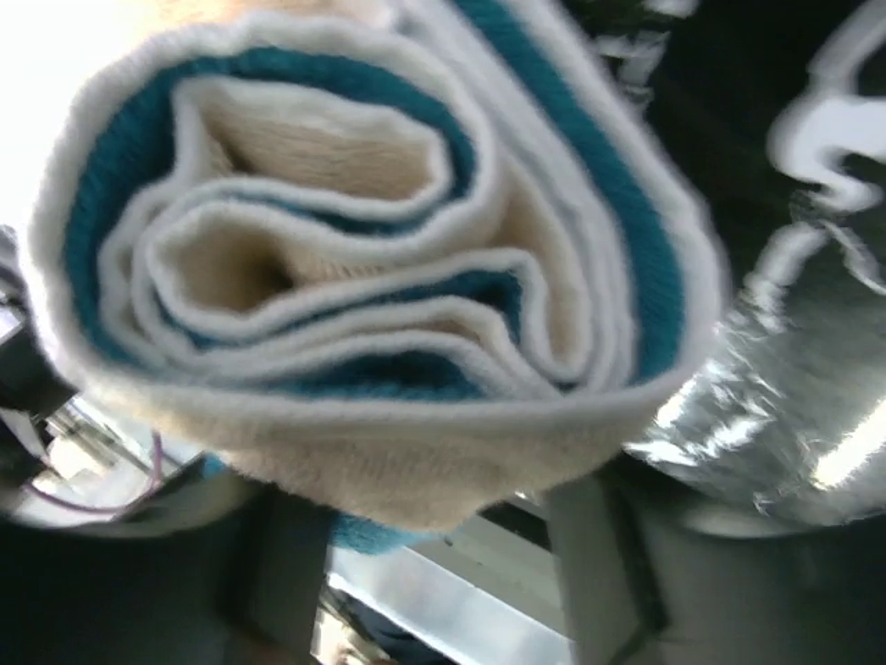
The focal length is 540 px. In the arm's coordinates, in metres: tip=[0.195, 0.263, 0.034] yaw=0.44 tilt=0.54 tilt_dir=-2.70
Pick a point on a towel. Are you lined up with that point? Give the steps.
Towel: at (374, 250)
Where the gripper would land: (486, 346)
Offset right in the image ≈ 0.008 m (measured in the arm's xy plane; from this camera angle, the point appears left of the landing spot)
Offset up in the image ≈ 0.081 m
Image right, in the arm's axes = (cos(yaw), sin(yaw)) = (cos(0.44), sin(0.44)) = (0.905, 0.426)
Image up, in the arm's axes = (-sin(yaw), cos(yaw)) = (-0.426, 0.905)
Move = offset right × image right + offset up × image up = 0.008 × (0.905, 0.426) + 0.081 × (-0.426, 0.905) = (-0.027, 0.077) m
New position = tip + move = (0.195, 0.263) + (-0.027, 0.077) = (0.168, 0.340) m
Length of the move = √((-0.027)² + 0.077²) = 0.082 m
Lined up (within 0.02 m)? 0.082 ≥ 0.02, so no
